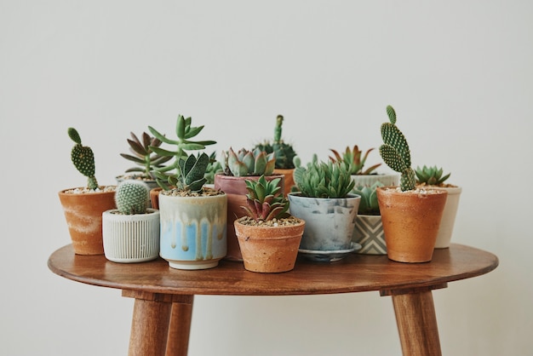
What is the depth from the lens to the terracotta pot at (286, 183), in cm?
145.9
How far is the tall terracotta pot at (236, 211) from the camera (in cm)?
115.2
